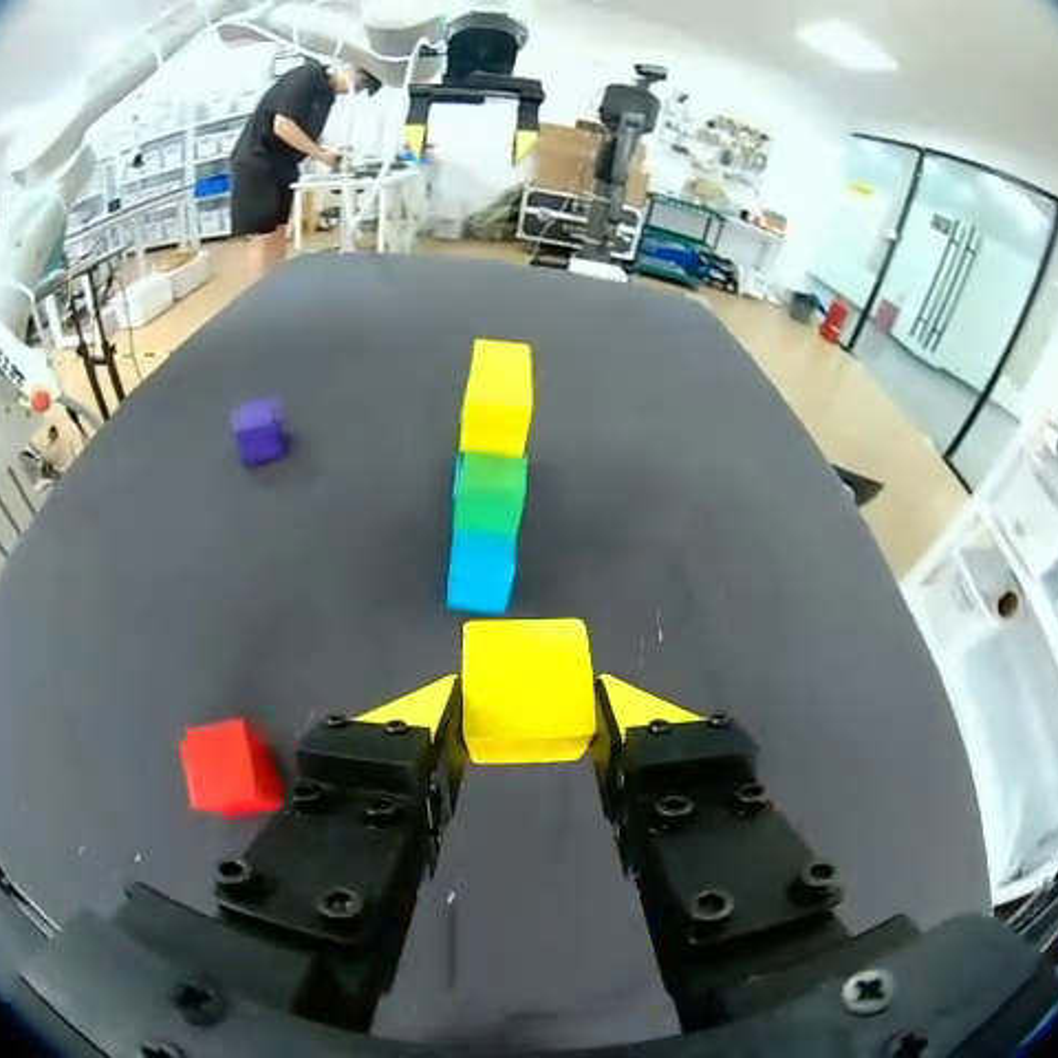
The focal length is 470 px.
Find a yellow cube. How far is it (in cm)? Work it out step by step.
Pixel: (527, 686)
Edge pixels: (463, 692), (594, 692)
Size in pixels = 594 − 463 = 131 px
Actual size ≈ 3.1 cm
Distance from the camera = focal length × actual size / size in pixels = 470 × 3.1 / 131 = 11.1 cm
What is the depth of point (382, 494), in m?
0.268
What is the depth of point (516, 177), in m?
3.042
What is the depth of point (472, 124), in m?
2.696
